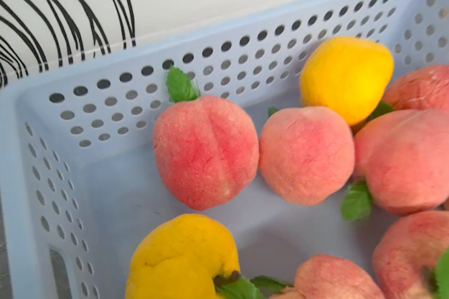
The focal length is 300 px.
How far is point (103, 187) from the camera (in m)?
0.235
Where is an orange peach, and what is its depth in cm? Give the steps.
Position in the image: (307, 138)
Edges: (306, 107), (306, 205)
Apparent size = 205 - 107 = 98 px
True size ≈ 6.1 cm
Distance = focal length × true size / apparent size = 300 × 6.1 / 98 = 18.7 cm
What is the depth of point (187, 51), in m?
0.203
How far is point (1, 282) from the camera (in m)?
0.205
